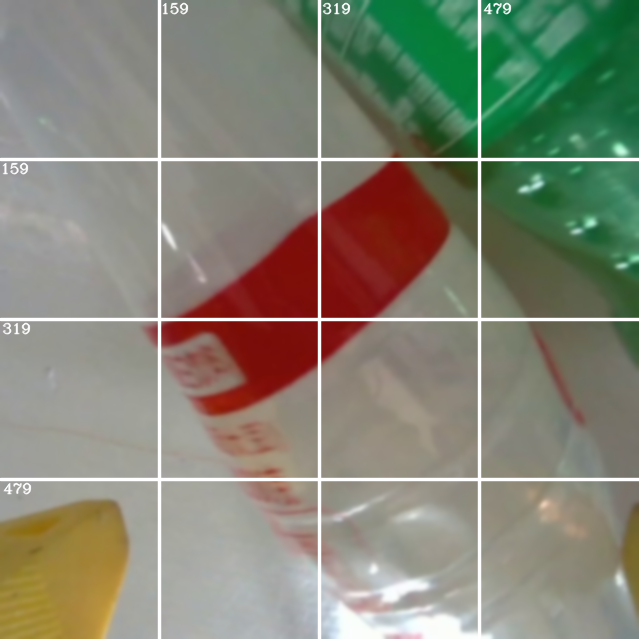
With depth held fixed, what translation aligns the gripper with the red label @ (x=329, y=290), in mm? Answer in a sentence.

The planar move that aligns the end effector with the red label @ (x=329, y=290) is 6 mm to the left and 48 mm up.

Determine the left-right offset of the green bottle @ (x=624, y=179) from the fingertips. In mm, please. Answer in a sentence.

The TCP must translate sideways to align with the green bottle @ (x=624, y=179), by 23 mm to the right.

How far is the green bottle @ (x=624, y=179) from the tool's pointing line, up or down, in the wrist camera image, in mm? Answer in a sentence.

Measured in the wrist cam image, the green bottle @ (x=624, y=179)'s vertical distance from the end effector's aim line is 62 mm up.

